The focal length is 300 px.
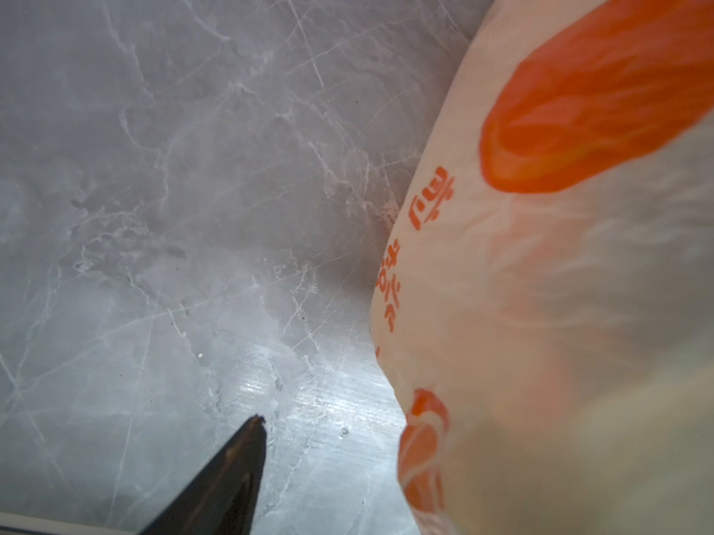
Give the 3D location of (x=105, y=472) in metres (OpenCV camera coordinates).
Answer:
(-0.158, 0.122, 0.200)

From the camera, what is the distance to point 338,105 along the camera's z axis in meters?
0.202

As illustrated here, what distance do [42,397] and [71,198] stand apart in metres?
0.117

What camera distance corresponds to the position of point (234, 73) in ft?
0.650

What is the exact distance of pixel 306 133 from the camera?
0.201 meters

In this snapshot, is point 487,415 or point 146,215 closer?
point 487,415

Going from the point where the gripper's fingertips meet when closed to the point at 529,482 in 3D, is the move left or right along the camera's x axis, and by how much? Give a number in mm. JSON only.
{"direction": "right", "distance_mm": 29}

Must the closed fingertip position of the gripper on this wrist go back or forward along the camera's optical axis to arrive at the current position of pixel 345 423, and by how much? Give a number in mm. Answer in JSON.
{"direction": "forward", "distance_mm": 111}

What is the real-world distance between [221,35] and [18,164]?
0.145 metres

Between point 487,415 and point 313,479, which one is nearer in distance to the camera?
point 487,415

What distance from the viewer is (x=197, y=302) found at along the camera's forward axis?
0.656 ft

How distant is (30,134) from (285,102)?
0.508 feet

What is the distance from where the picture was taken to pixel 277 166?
0.201m

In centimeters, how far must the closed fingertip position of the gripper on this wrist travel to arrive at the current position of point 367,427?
12.4

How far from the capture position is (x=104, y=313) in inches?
7.76

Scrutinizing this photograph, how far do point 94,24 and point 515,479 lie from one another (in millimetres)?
298

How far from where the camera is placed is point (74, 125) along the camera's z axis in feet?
0.636

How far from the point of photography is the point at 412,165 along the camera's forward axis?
20.5cm

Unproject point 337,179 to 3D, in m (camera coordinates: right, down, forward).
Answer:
(-0.013, -0.056, 0.203)

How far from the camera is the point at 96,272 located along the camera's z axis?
196 millimetres

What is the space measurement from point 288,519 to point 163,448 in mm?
93

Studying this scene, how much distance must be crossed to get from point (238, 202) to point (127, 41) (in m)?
0.115

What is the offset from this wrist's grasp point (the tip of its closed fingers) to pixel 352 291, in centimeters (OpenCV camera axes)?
(-0.8, -3.4, 10.9)

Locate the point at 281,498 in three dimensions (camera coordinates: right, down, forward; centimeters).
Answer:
(-5.0, 14.5, 20.6)

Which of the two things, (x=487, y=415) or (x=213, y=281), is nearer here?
(x=487, y=415)
